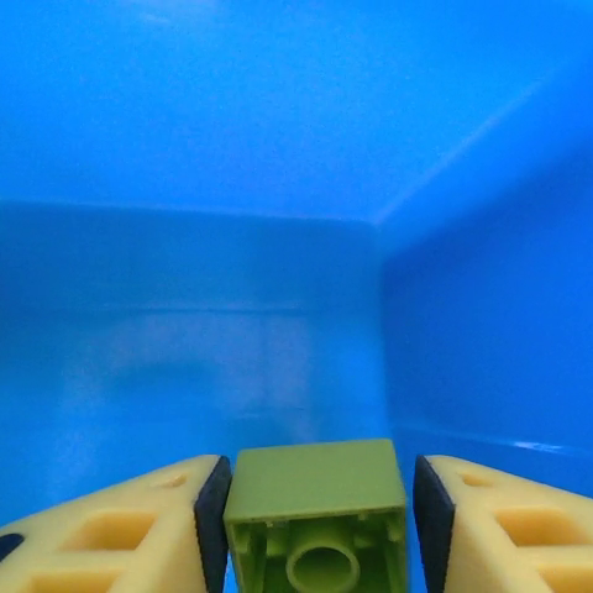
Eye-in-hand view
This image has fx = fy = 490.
[request] Which side would I find the blue container located at column 178, row 285 on relative to my fingers, left or right? Tell me briefly.
[reply] I'd say left.
[request] How deep is the blue container located at column 178, row 285 relative to the fingertips, in the gripper's pointing direction? Use centimetres. Tell me briefly.
[reply] Approx. 7.4 centimeters.
[request] How far above or below the gripper's pointing line is the blue container located at column 178, row 285 in the wrist camera image? Use centimetres. Tell me briefly.
[reply] Roughly 0.8 centimeters up.
[request] In 3D, how far are the fingertips from the lime green lego located at column 316, row 500? Use centimetres. Tell me briefly.
[reply] It's 1.2 centimeters.
